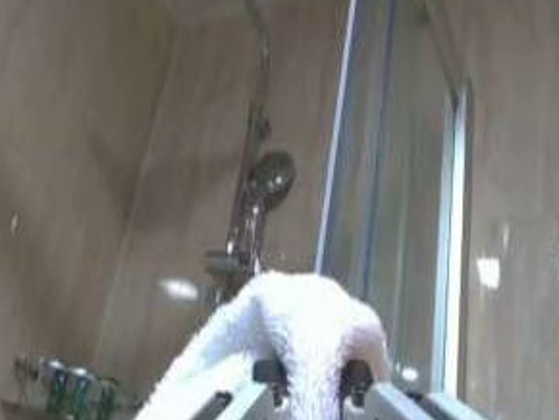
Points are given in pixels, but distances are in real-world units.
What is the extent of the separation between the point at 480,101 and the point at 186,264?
2.373 ft

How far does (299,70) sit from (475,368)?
0.719 m

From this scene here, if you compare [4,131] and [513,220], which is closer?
[513,220]

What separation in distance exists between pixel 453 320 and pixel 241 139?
0.673 meters

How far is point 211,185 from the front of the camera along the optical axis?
155.8 centimetres

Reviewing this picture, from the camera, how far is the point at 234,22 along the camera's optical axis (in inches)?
69.14

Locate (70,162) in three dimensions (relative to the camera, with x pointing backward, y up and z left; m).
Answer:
(-1.480, 0.086, 0.497)

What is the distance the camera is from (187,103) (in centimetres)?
171.4

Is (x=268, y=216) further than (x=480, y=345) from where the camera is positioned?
Yes

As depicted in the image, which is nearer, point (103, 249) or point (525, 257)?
point (525, 257)

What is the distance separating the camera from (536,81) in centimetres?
125.6

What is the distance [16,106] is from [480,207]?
0.983 meters

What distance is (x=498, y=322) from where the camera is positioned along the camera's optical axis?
1.114 meters

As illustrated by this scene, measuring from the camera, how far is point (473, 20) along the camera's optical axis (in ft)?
4.529

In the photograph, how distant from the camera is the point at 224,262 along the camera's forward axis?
4.546 ft

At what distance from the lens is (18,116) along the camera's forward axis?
135.3cm

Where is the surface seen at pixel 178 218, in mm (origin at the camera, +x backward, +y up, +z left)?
(-1568, -14, 254)
